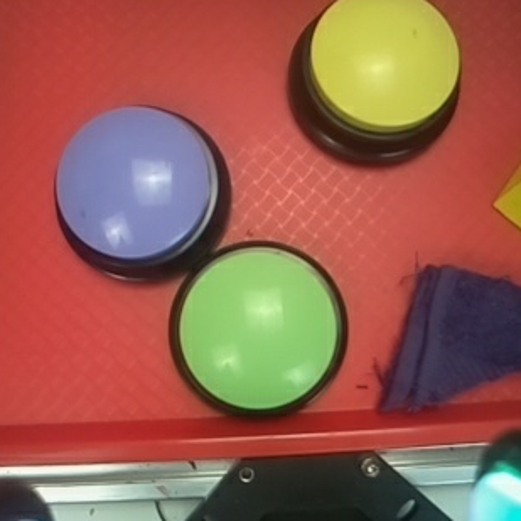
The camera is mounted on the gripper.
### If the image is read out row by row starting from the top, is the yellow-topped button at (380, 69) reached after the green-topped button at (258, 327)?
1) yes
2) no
2

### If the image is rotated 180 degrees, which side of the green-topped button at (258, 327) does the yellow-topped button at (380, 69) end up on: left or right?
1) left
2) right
1

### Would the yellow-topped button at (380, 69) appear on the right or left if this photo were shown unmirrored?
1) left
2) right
2

